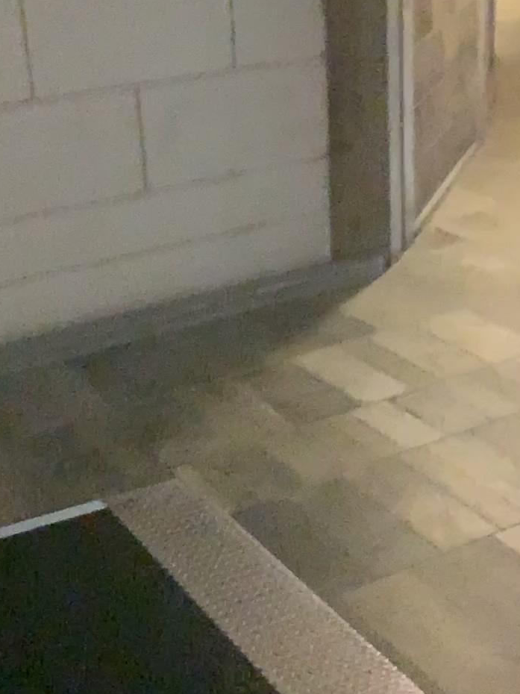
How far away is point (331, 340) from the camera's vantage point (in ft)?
13.4

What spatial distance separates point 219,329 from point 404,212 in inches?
44.1

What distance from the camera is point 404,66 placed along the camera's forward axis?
4.74m

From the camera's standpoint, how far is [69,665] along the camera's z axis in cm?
248

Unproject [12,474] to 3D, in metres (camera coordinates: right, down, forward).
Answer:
(-0.69, 0.35, 3.31)

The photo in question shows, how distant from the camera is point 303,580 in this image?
2775 mm

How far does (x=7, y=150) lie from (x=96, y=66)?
16.8 inches

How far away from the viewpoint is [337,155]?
15.3 feet

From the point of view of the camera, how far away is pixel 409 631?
2591 millimetres

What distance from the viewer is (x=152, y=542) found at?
9.64ft

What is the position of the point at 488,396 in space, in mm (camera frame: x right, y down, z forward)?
(690, 149, 3614)

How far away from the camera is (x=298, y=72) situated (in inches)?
176

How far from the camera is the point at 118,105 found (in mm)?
4146

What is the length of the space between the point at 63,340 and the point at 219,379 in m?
0.69

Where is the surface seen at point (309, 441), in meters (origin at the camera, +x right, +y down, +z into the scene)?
(0.14, 0.27, 3.41)
